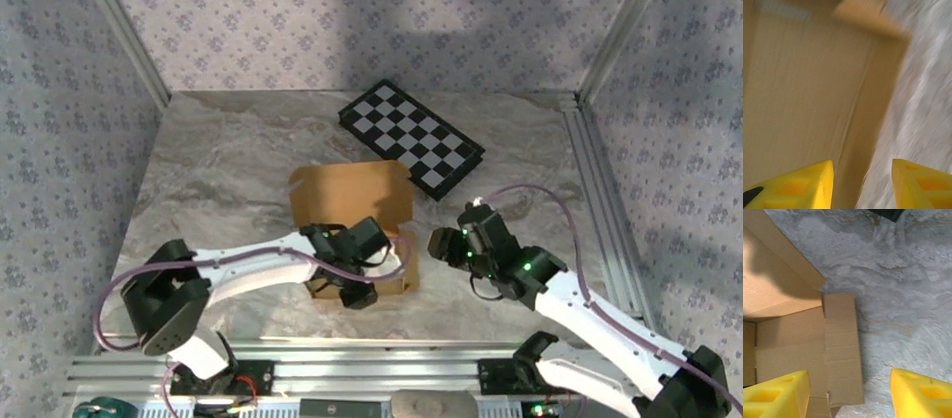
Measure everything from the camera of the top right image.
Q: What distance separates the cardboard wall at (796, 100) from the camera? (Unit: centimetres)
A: Roughly 13.5 cm from the viewpoint.
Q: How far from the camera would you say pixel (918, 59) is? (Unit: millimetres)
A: Depth: 126 mm.
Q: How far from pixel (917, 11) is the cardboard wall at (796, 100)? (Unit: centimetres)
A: approx 11.2 cm
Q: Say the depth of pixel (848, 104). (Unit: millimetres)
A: Around 134 mm.
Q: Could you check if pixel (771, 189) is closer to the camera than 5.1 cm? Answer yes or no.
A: No
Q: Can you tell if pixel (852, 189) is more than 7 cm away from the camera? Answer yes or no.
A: Yes
